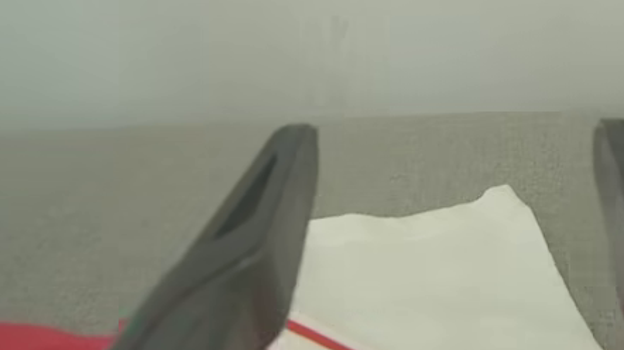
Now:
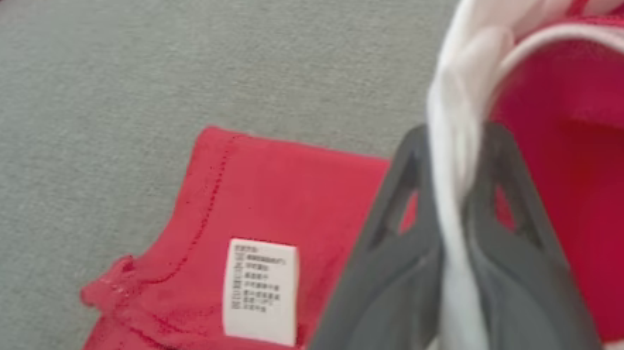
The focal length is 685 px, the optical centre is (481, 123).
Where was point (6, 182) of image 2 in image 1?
out of view
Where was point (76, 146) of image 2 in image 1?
out of view
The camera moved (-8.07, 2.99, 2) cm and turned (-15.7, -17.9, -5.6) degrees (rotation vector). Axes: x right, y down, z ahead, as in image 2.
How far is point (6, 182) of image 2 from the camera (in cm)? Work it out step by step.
In image 1: out of view, so can't triangulate
Estimated depth ~ 33.3 cm
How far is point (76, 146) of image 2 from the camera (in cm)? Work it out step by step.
In image 1: out of view, so can't triangulate
Estimated depth ~ 33.6 cm
